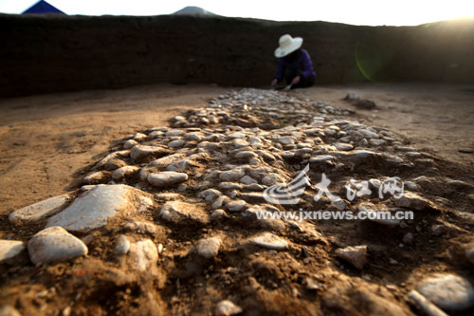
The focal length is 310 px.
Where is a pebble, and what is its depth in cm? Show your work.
Location: (97, 208)
Edge pixels: (46, 226), (140, 191)
Size in pixels = sqrt((140 - 46)^2 + (226 - 191)^2) = 100 px
Physical size: about 24.8 cm
Depth = focal length * physical size / size in pixels = 310 * 24.8 / 100 = 76.9 cm
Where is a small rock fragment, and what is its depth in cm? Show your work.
Location: (39, 210)
Edge pixels: (9, 220), (69, 198)
Size in pixels = sqrt((69 - 9)^2 + (220 - 198)^2) = 64 px
Physical size: about 16.3 cm
Depth = focal length * physical size / size in pixels = 310 * 16.3 / 64 = 79.0 cm
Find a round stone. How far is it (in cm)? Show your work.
Location: (166, 178)
Edge pixels: (147, 179), (187, 176)
Size in pixels = sqrt((187 - 147)^2 + (179 - 176)^2) = 40 px
Physical size: about 12.2 cm
Depth = focal length * physical size / size in pixels = 310 * 12.2 / 40 = 94.5 cm
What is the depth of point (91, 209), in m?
0.76
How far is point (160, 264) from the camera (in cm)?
65.3
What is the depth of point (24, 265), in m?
0.61
